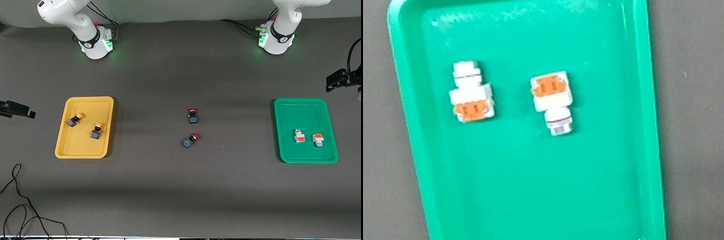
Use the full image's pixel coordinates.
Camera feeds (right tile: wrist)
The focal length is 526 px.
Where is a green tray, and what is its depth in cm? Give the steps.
Position in the image: (535, 224)
Edge pixels: (409, 140), (657, 113)
Apparent size = sqrt((657 - 409)^2 + (140 - 113)^2) = 249 px
Physical size: about 26.7 cm
Distance from the camera = focal length * physical size / apparent size = 526 * 26.7 / 249 = 56.4 cm
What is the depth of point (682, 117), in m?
0.580
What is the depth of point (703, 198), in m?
0.602
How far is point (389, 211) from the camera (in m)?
0.609
